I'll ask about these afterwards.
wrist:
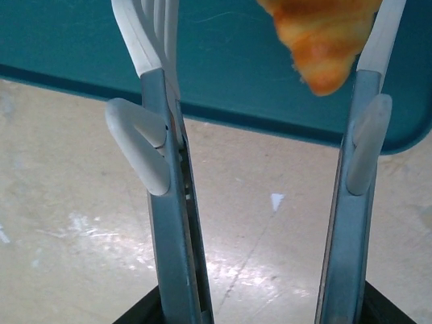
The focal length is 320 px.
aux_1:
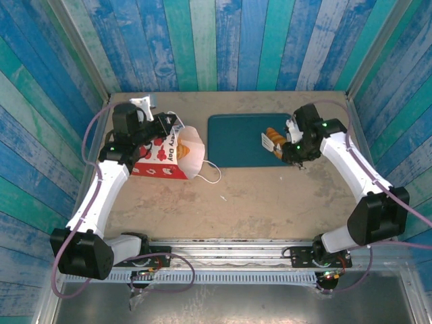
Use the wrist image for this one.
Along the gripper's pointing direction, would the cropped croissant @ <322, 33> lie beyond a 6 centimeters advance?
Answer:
yes
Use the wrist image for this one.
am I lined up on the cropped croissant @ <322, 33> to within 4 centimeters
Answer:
no
